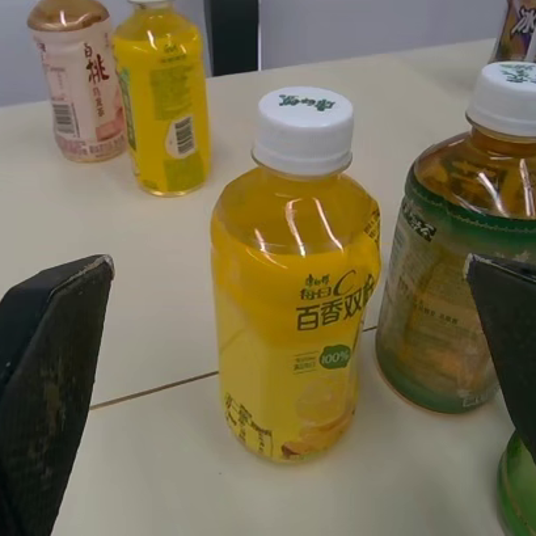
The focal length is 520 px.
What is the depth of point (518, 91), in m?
0.17
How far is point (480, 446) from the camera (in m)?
0.24
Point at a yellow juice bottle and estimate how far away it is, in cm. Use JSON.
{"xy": [295, 300], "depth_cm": 16.7}
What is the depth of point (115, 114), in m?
0.43
